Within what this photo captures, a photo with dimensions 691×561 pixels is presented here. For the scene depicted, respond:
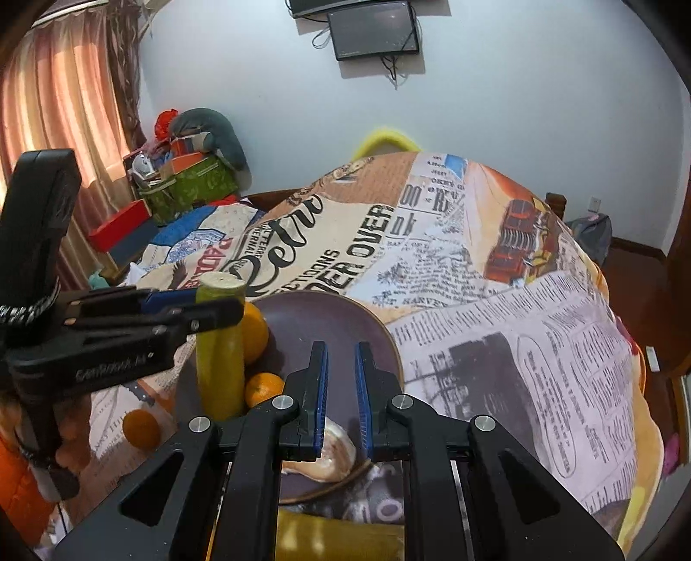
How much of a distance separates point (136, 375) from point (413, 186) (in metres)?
0.488

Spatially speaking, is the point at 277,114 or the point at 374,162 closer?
the point at 374,162

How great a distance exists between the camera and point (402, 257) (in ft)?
1.145

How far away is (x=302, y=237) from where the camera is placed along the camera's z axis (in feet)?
1.423

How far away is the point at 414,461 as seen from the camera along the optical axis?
52 millimetres

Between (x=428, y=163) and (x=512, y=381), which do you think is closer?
(x=512, y=381)

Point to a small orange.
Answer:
[263,389]

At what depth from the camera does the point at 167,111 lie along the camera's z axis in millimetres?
1306

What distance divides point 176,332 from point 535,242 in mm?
417

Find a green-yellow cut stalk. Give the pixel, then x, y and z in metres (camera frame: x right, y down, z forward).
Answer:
(220, 358), at (-0.081, 0.051, 0.156)

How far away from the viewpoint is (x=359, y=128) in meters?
1.227

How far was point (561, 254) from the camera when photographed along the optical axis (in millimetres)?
293

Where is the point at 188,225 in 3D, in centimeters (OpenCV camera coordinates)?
(-59.5, -21.3, 88.5)

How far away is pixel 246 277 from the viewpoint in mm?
345

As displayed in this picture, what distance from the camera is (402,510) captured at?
114mm

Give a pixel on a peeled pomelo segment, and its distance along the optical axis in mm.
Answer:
(333,454), 139 mm

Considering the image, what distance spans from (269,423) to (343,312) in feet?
0.570

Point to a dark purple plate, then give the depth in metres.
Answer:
[337,319], 0.237 metres

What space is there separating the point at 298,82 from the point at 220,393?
1482 mm

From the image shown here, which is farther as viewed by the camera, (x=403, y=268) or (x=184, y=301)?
(x=403, y=268)

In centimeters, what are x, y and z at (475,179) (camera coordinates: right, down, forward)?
(25.8, -20.1, 45.9)
